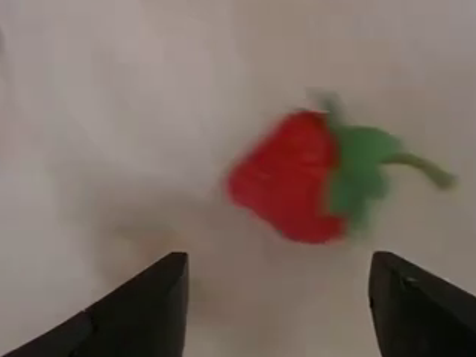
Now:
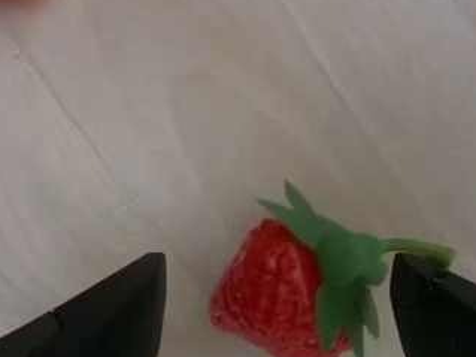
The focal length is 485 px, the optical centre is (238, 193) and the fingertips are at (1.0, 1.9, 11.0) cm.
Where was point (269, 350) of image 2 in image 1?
[275, 224]
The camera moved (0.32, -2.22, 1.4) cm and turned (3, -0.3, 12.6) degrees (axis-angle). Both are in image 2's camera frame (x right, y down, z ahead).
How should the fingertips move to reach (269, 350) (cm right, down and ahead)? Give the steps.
Match in image 1: (275, 224)
Lens distortion: small
Without the rotation = (275, 224) rotated by (-3, 0.3, -12.6) degrees = (286, 240)
Disparity in y = 240 - 350 = -110 px
Pixels from centre = 240 - 193 = 47 px
Depth = (focal length · move down - pixels from centre · move ahead) / disparity = (485 · (-2.22) - 47 · 1.4) / (-110) = (-1076.7 - 65.8) / (-110) = -1142.5 / (-110) = 10.4 cm
Right of the camera = (x - centre x) · depth / focal length = (269 - 238) · 10.4 / 485 = 0.7 cm
Down from the camera = (y - centre y) · depth / focal length = (350 - 193) · 10.4 / 485 = 3.4 cm
Offset = (right, down, depth) - fingertips = (0.7, 3.4, 10.4) - (1.0, 1.9, 11.0) = (-0.3, 1.5, -0.6) cm
Would closing now pinch that exact spot? maybe
